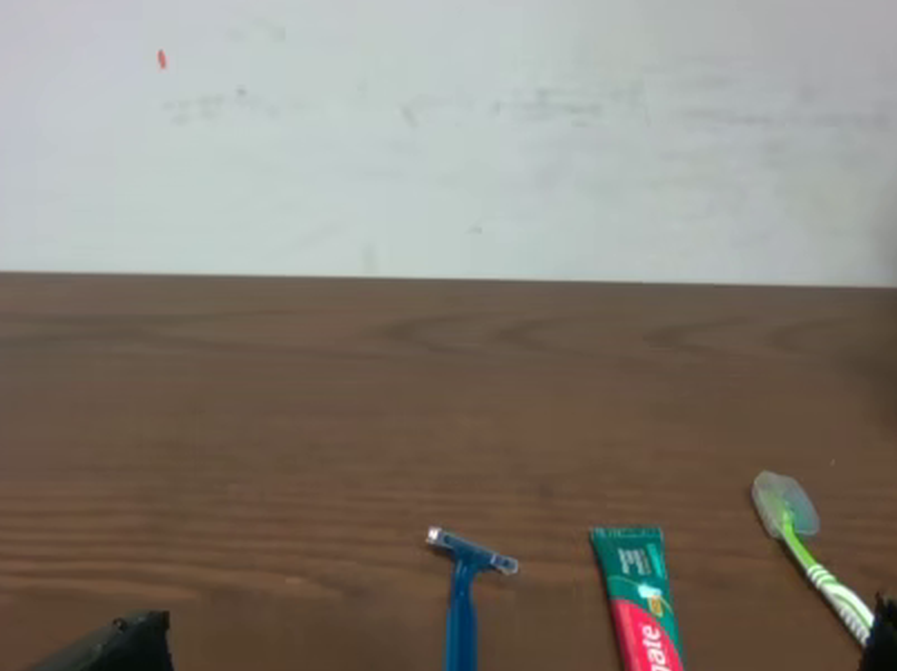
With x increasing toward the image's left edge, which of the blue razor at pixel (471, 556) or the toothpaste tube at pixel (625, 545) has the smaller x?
the toothpaste tube
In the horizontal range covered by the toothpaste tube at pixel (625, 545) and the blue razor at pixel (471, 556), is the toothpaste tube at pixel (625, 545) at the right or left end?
right
